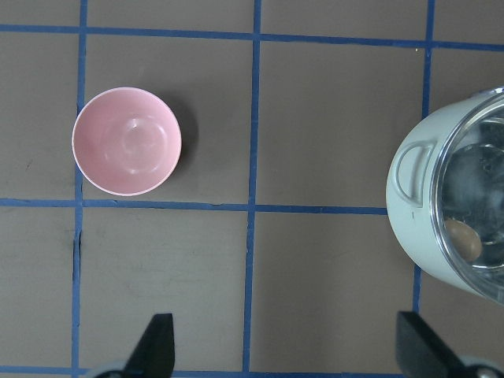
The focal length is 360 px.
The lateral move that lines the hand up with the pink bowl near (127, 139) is 18.7cm to the left.
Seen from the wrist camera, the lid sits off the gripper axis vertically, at 3.2cm up.
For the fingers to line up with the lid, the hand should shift 27.3cm to the right.
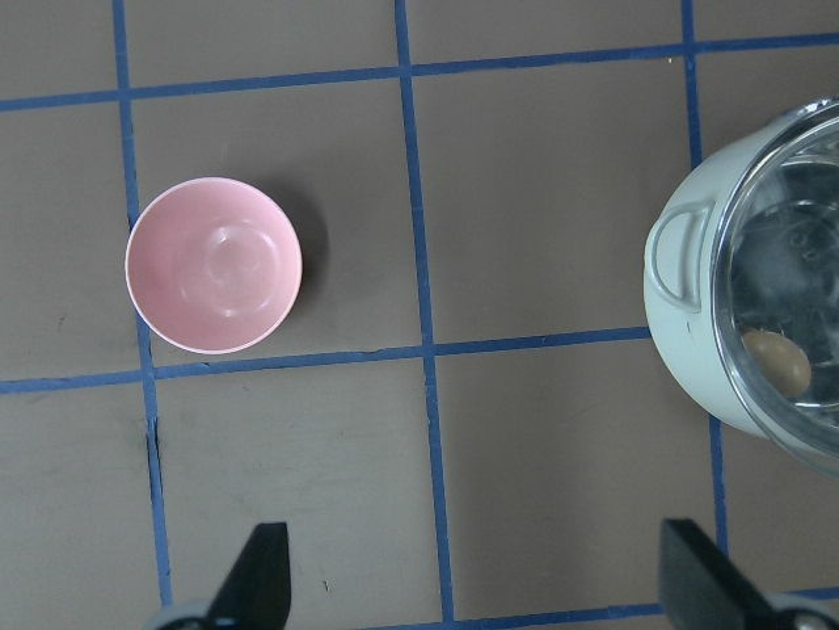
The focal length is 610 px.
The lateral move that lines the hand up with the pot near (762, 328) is 26.0cm to the right.
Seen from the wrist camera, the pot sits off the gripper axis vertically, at 1.3cm up.
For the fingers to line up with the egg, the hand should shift 25.0cm to the right.
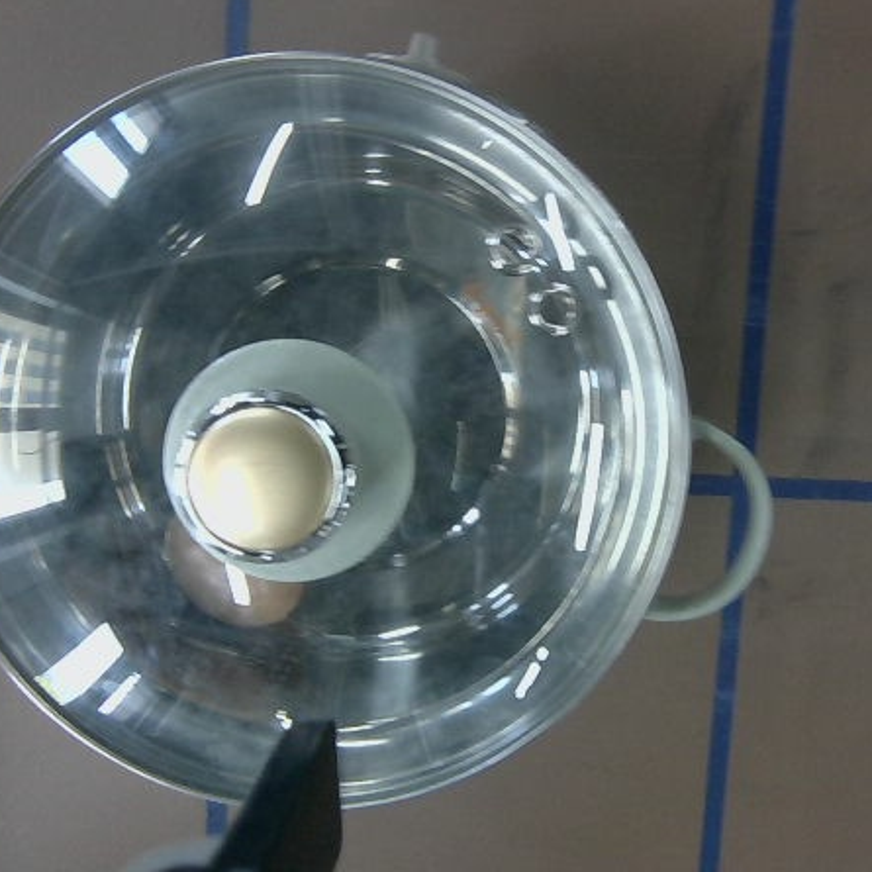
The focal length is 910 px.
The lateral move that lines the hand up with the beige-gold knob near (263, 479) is 7.8cm to the left.
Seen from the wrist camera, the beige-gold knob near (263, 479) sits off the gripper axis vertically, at 3.5cm up.
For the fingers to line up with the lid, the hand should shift 7.0cm to the left.
